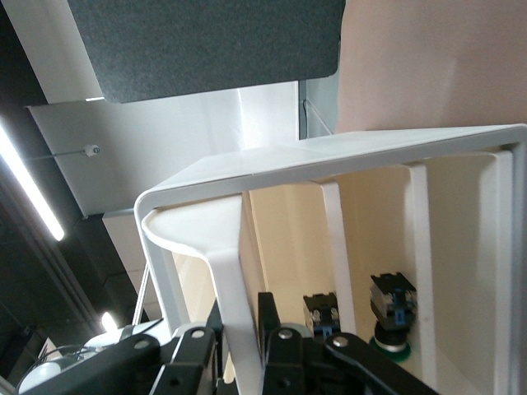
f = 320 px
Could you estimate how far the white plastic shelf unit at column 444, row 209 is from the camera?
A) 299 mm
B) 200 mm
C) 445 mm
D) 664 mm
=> A
